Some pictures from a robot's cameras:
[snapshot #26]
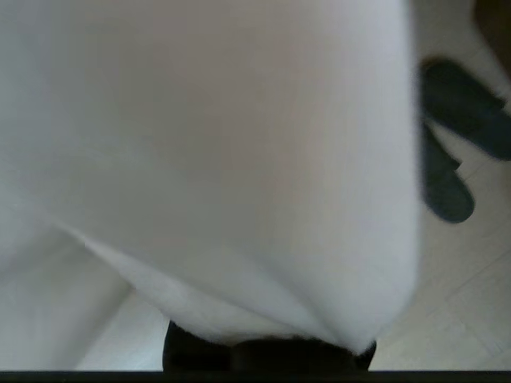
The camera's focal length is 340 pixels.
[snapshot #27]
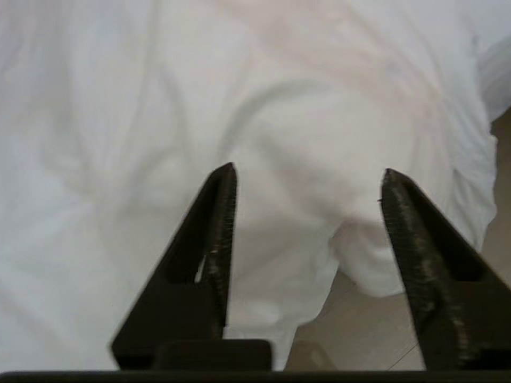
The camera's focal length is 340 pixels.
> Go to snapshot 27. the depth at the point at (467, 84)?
333 millimeters
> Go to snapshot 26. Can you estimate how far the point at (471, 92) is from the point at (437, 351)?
595 millimeters
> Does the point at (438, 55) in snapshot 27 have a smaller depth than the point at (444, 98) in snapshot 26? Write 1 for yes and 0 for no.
1
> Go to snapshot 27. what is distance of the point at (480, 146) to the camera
355 millimeters
